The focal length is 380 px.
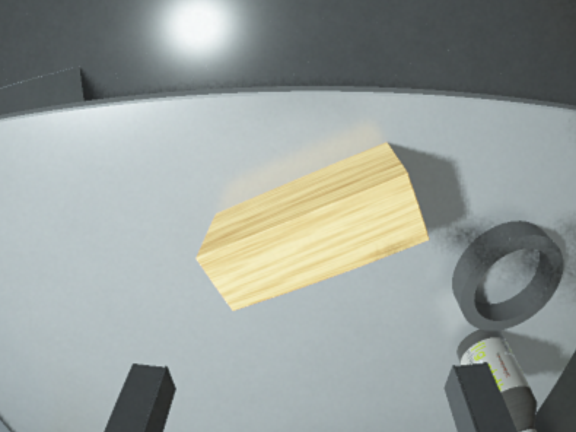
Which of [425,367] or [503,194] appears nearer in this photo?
[503,194]

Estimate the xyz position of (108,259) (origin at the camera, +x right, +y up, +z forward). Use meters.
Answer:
(-0.156, -0.038, 0.302)

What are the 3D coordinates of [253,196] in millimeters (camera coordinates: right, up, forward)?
(-25, 14, 269)

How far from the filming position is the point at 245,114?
0.24 meters

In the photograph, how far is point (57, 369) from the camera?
0.39 m

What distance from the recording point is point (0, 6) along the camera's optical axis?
28.97 inches

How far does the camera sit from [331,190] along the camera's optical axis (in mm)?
218

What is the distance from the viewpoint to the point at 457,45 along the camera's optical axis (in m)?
0.77

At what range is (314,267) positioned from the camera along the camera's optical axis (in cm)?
22.3

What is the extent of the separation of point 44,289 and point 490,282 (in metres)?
0.43

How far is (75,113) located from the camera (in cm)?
24.4

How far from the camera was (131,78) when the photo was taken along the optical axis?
841 millimetres

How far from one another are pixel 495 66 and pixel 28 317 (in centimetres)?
103.1

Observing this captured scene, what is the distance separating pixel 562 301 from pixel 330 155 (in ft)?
0.94

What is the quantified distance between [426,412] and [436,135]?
33.3 cm
